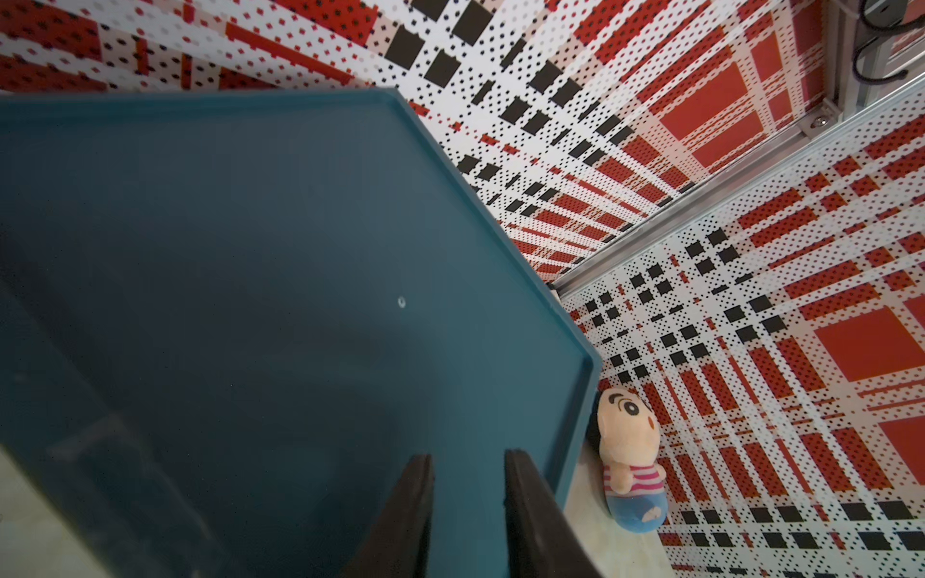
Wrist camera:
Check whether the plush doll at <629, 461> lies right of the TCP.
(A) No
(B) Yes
B
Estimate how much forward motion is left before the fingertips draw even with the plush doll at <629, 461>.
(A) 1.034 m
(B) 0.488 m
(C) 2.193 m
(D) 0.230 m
D
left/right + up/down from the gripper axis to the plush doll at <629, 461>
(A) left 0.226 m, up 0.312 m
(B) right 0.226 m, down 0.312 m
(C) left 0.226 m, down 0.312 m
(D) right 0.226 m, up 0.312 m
B
